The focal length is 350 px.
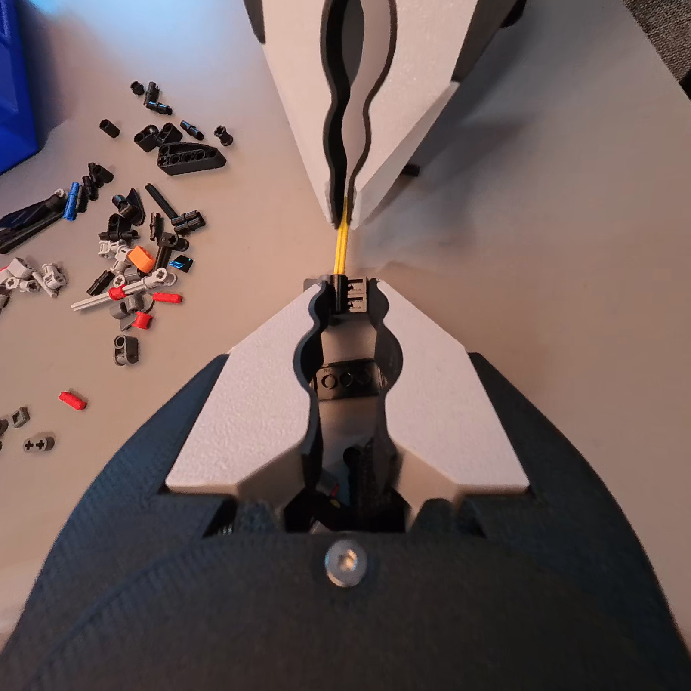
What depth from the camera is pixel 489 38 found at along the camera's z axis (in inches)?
3.37

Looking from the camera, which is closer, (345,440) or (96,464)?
(345,440)

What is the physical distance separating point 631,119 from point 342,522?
20.6cm

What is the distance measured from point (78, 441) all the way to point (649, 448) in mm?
252

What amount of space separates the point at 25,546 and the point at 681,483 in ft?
0.932

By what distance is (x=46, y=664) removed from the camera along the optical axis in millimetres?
44

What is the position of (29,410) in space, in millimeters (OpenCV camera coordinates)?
(-172, 34, 195)

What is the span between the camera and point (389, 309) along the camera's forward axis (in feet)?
0.370

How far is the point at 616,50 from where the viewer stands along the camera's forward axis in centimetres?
14.7

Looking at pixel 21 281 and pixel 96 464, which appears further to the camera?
pixel 21 281

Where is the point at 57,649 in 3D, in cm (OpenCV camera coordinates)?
(-3.5, 3.6, 4.5)

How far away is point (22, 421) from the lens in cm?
19.1

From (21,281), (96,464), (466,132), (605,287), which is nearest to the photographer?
(605,287)

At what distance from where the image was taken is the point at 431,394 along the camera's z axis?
82mm

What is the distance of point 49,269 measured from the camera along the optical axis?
200 mm

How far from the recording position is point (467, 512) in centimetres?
6.3

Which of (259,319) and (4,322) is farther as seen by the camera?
(4,322)

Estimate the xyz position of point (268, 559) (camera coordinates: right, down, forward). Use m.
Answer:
(-0.011, 0.030, 0.052)

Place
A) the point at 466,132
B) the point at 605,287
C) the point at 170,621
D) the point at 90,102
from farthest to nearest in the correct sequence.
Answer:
the point at 90,102, the point at 466,132, the point at 605,287, the point at 170,621

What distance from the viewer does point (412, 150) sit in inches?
4.51

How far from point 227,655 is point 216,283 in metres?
0.161

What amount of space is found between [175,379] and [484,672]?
0.553ft

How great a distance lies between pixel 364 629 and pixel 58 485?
0.669 feet
